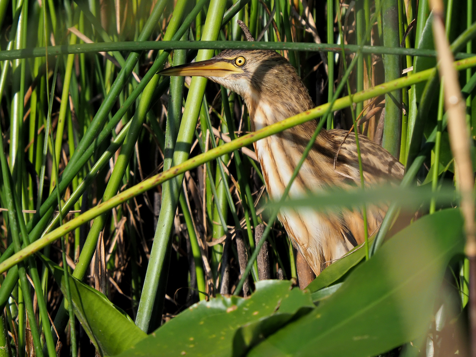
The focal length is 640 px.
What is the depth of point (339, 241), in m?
0.515
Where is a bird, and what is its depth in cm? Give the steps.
Location: (288, 148)
Edge pixels: (229, 49), (363, 242)
Apparent span = √((363 - 229)² + (242 - 49)²) = 235 px
Physical span ≈ 19.2 cm
Depth = focal length · physical span / apparent span = 640 · 19.2 / 235 = 52.3 cm
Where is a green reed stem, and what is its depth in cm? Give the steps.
Location: (169, 154)
Edge pixels: (145, 330), (183, 0)
Apparent span = √((183 - 145)² + (330 - 0)²) = 332 px
Physical span ≈ 22.8 cm
Depth = focal length · physical span / apparent span = 640 · 22.8 / 332 = 44.0 cm
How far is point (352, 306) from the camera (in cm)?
32.0
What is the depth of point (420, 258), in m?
0.322
